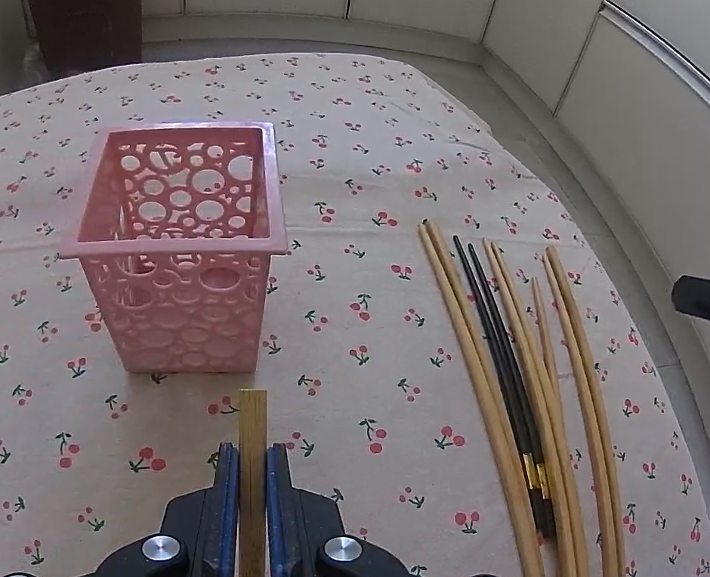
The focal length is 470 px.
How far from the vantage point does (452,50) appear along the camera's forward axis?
1.22 metres

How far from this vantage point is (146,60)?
941 millimetres

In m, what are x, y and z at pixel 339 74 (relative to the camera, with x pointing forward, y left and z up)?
(0.447, 0.007, 0.221)

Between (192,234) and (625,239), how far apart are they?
0.90m

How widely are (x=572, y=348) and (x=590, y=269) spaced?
0.10m

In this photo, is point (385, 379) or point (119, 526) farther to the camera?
point (385, 379)

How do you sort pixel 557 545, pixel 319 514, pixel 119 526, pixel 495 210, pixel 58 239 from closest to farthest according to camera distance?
pixel 319 514 < pixel 119 526 < pixel 557 545 < pixel 58 239 < pixel 495 210

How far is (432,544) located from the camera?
0.643 ft

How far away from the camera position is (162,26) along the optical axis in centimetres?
96.6

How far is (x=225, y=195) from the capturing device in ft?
0.71

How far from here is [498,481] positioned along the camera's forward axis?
223 mm

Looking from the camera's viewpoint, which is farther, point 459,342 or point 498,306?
point 498,306

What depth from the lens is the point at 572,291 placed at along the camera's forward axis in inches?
13.00

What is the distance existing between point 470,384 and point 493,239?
0.425 feet

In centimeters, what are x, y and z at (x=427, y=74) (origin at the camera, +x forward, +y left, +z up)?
(114.6, -21.6, 56.9)

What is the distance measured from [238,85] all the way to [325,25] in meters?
0.86

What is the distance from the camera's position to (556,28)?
0.90 meters

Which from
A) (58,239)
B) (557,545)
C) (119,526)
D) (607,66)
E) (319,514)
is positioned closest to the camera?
(319,514)

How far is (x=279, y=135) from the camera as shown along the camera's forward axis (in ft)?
1.15

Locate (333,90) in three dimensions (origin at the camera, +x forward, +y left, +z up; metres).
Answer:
(0.421, 0.013, 0.191)

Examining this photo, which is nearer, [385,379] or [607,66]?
[385,379]

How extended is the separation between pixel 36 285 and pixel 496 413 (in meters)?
0.28

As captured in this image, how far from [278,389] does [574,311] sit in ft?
0.71
